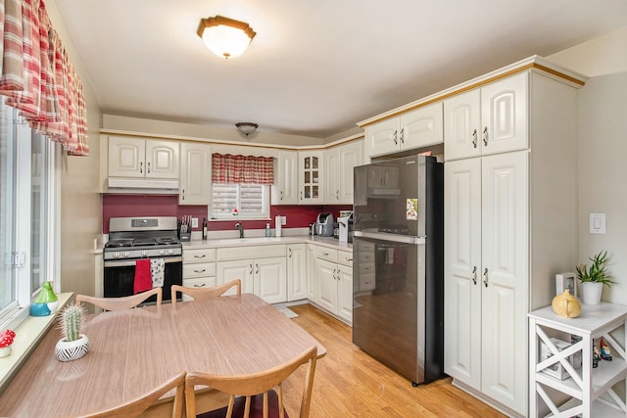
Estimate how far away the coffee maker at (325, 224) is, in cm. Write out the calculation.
Edges: (324, 212), (324, 236)
True span ≈ 33.6 cm
Span in the image = 236 − 212 = 24 px
Focal length ≈ 330 px
Depth = focal length × true span / span in the image = 330 × 33.6 / 24 = 462.0 cm
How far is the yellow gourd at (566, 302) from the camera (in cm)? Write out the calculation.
Edges: (551, 304), (580, 304)
True span ≈ 16.4 cm
Span in the image = 580 − 551 = 29 px
Depth = focal length × true span / span in the image = 330 × 16.4 / 29 = 186.6 cm
